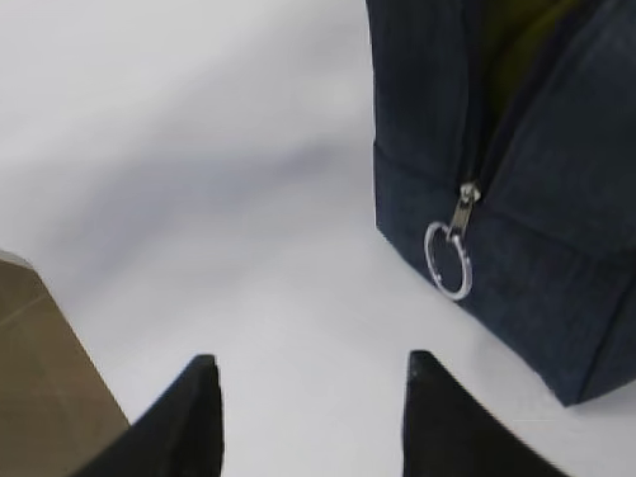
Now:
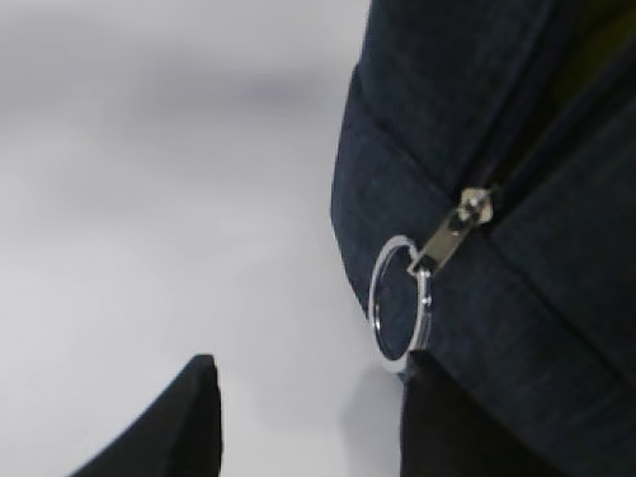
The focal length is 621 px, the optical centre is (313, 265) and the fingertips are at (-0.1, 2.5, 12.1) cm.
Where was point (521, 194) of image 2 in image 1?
[491, 177]
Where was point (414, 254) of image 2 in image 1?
[446, 229]
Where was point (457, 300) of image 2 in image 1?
[478, 245]
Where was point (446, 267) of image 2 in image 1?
[466, 229]
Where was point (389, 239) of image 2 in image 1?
[427, 226]
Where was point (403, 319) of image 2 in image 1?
[453, 268]
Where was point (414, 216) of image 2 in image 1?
[438, 209]
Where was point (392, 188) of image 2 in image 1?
[419, 198]
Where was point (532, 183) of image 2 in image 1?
[495, 169]
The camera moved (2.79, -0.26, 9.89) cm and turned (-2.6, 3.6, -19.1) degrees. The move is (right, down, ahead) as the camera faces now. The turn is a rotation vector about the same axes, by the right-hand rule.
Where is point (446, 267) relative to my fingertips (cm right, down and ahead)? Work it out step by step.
Same point in image 1: (466, 229)
Lens distortion: too large to triangulate
Depth by eye ~ 14.4 cm
Right of the camera = (x - centre x) * depth / focal length = (446 - 313) * 14.4 / 621 = 3.1 cm
Down from the camera = (y - centre y) * depth / focal length = (267 - 265) * 14.4 / 621 = 0.0 cm
Offset = (right, down, depth) - fingertips = (3.1, 0.0, 14.4) - (-0.1, 2.5, 12.1) = (3.2, -2.5, 2.3) cm
If I closed now, would that point be between the fingertips? no
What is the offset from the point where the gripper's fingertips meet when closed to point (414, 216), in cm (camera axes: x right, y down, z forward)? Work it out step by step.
Same point in image 1: (438, 209)
Lens distortion: too large to triangulate
Depth by eye ~ 14.5 cm
Right of the camera = (x - centre x) * depth / focal length = (414 - 313) * 14.5 / 621 = 2.4 cm
Down from the camera = (y - centre y) * depth / focal length = (216 - 265) * 14.5 / 621 = -1.1 cm
Offset = (right, down, depth) - fingertips = (2.4, -1.1, 14.5) - (-0.1, 2.5, 12.1) = (2.5, -3.6, 2.4) cm
If I closed now, would that point be between the fingertips? no
